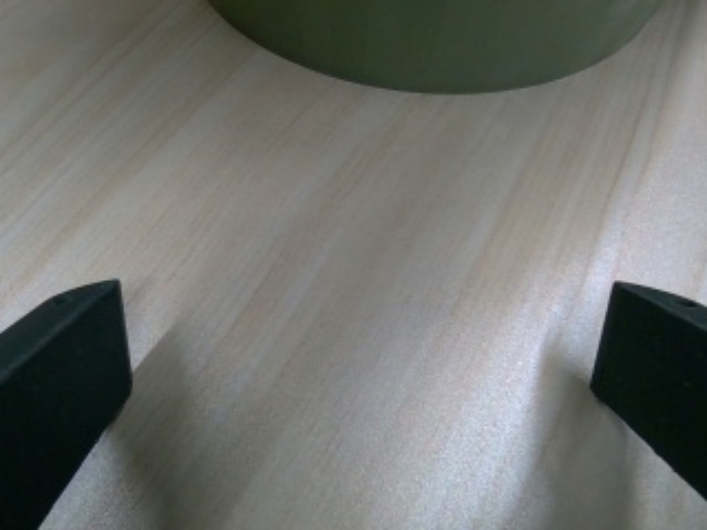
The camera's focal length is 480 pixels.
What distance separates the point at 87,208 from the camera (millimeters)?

111 millimeters

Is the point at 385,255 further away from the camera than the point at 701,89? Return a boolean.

False

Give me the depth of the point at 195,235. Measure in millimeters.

110 millimeters

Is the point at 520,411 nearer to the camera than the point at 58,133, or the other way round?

The point at 520,411

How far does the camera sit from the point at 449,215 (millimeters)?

117 millimeters

